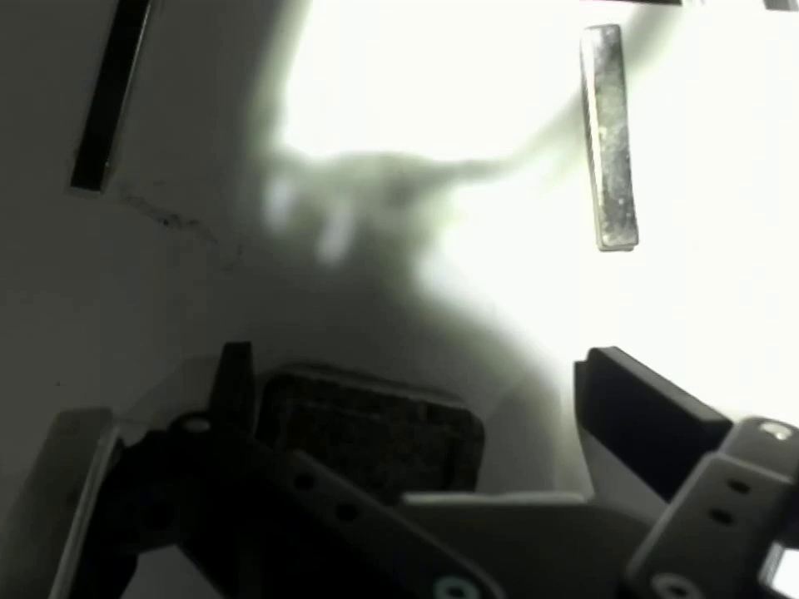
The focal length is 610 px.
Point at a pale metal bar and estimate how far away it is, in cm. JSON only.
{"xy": [610, 136], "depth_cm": 17.5}
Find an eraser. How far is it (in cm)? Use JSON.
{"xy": [371, 433], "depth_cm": 16.3}
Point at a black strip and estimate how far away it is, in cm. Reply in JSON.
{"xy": [109, 104], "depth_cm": 19.0}
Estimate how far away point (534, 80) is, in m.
0.18
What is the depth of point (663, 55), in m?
0.18
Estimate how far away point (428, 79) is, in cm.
18.2
